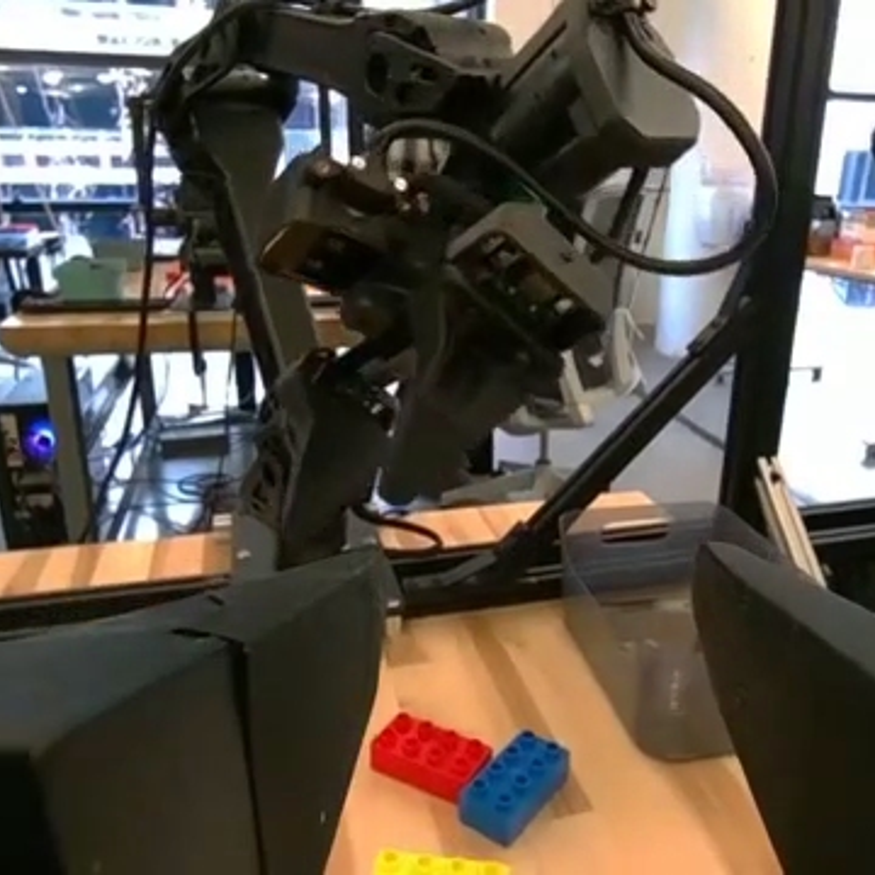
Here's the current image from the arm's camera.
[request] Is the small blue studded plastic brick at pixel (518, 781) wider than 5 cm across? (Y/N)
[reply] N
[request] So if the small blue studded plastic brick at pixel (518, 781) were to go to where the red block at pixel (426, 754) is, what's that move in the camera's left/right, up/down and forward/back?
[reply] left: 5.1 cm, up: 0.8 cm, forward: 1.8 cm
